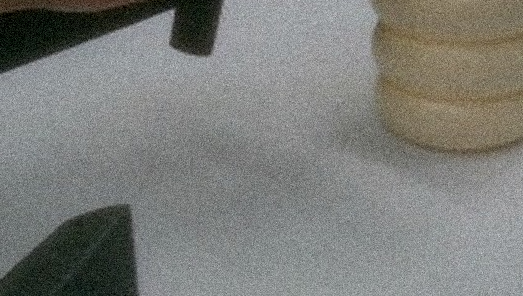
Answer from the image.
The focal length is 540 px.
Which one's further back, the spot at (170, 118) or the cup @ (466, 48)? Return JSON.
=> {"estimate": "spot at (170, 118)"}
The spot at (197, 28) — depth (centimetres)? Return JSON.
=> {"estimate_cm": 28.6}
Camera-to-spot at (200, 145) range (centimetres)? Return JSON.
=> {"estimate_cm": 35.6}
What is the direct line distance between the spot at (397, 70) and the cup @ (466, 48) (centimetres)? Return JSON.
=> {"estimate_cm": 4.1}
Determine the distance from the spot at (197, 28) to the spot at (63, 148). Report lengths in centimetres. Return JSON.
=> {"estimate_cm": 15.4}
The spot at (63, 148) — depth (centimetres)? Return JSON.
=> {"estimate_cm": 38.2}
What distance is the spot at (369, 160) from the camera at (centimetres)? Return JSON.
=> {"estimate_cm": 31.1}
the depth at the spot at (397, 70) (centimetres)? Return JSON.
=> {"estimate_cm": 29.7}
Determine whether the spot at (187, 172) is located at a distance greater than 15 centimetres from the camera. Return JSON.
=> {"estimate": true}
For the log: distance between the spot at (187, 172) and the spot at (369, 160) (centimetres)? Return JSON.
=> {"estimate_cm": 10.9}
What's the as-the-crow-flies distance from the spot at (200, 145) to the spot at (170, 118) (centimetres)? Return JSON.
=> {"estimate_cm": 5.0}
